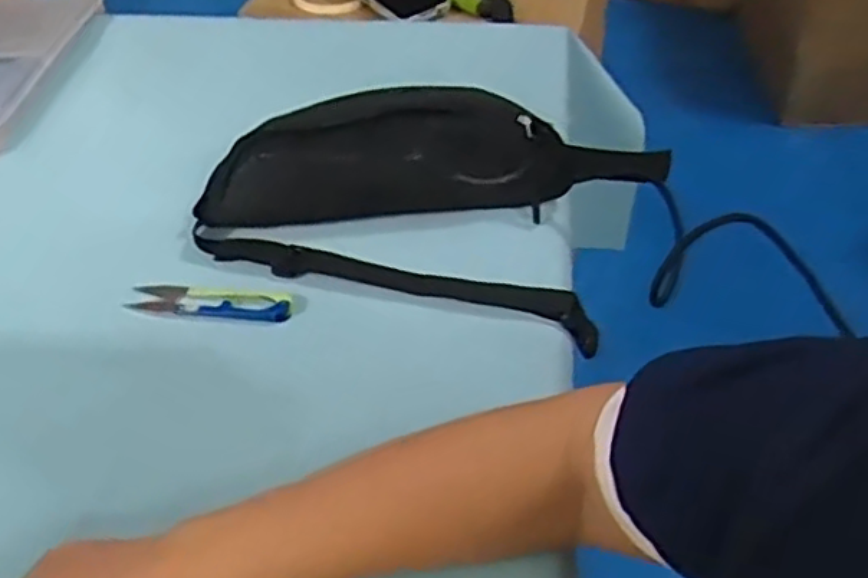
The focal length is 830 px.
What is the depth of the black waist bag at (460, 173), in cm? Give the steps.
Edge pixels: (194, 225), (598, 332)
Real span: about 32.0 cm
Span in the image = sqrt((598 - 194)^2 + (332 - 225)^2) = 418 px
Depth = focal length * real span / span in the image = 830 * 32.0 / 418 = 63.5 cm
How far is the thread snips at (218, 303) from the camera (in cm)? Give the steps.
Edge pixels: (126, 303), (291, 315)
Real span: about 11.8 cm
Span in the image = sqrt((291 - 126)^2 + (315 - 303)^2) = 165 px
Depth = focal length * real span / span in the image = 830 * 11.8 / 165 = 59.4 cm
